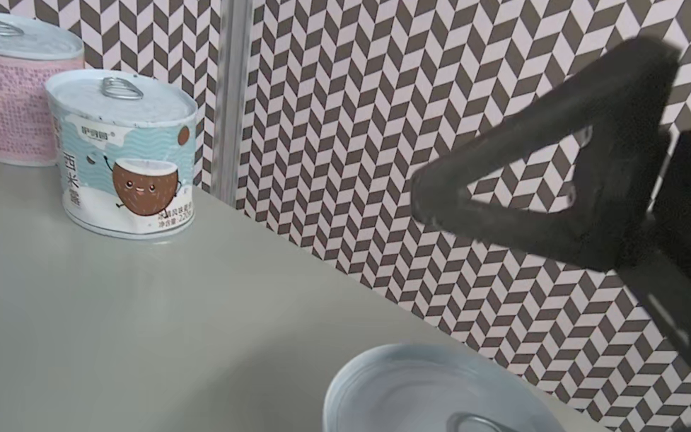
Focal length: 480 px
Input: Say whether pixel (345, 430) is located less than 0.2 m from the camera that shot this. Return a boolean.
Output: True
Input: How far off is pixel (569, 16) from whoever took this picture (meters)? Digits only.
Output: 0.609
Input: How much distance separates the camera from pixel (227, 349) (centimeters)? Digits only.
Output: 22.1
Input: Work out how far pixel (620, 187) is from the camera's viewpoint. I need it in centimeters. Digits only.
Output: 15.8
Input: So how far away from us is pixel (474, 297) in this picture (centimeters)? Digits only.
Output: 74.5
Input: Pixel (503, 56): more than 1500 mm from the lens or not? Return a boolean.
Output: False
